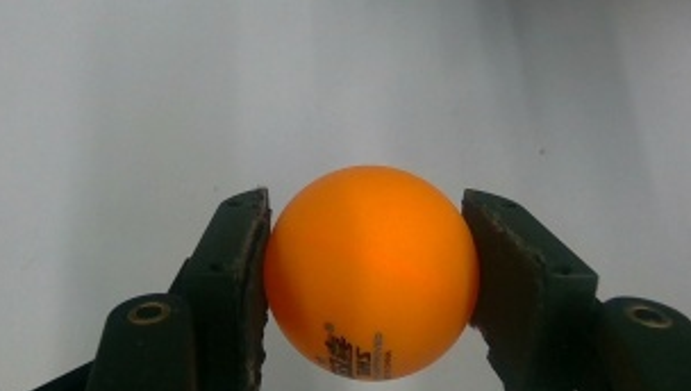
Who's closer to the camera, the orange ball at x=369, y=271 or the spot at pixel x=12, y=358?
orange ball at x=369, y=271
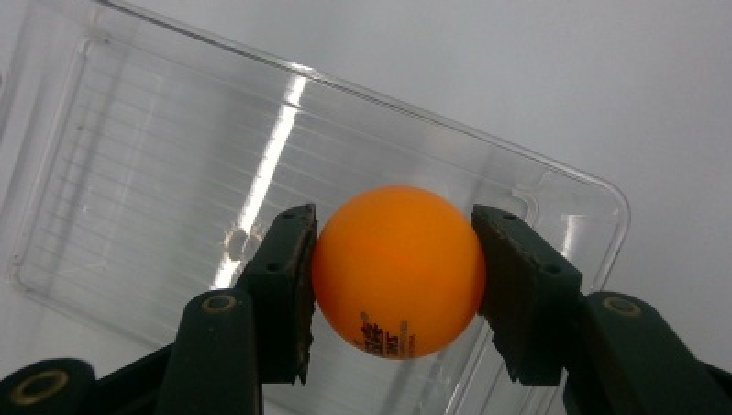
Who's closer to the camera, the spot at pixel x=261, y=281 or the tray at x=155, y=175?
spot at pixel x=261, y=281
